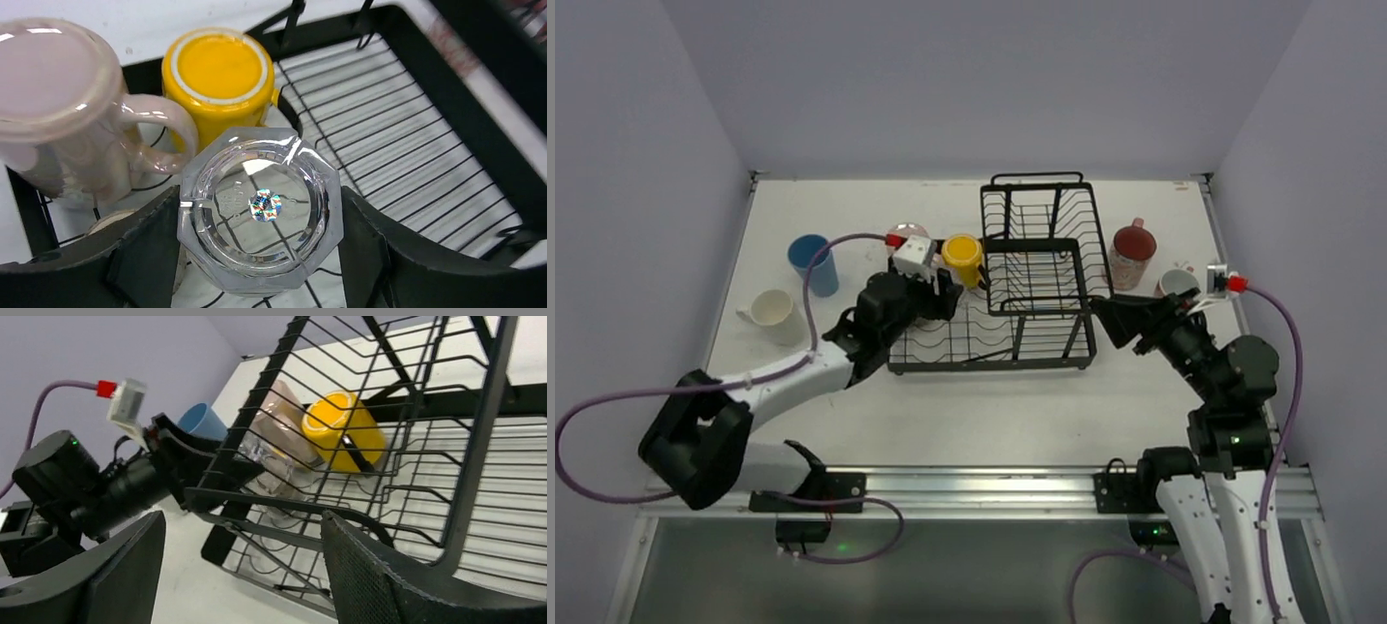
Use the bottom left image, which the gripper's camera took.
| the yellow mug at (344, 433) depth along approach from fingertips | 23.2 cm |
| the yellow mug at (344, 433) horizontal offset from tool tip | Right by 12.0 cm |
